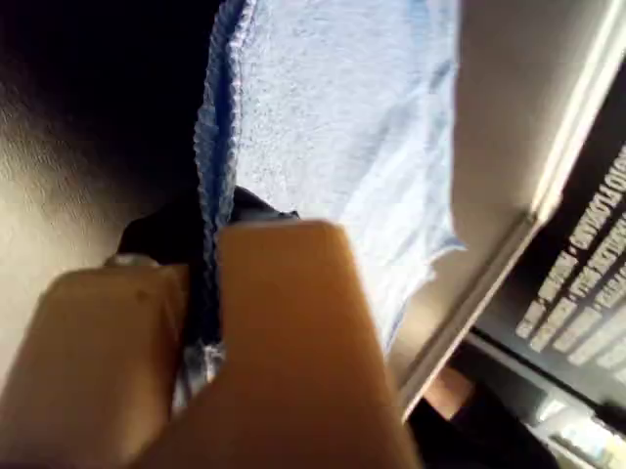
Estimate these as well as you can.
The camera is separated from the spot at pixel x=479, y=296 by 27.3 in.
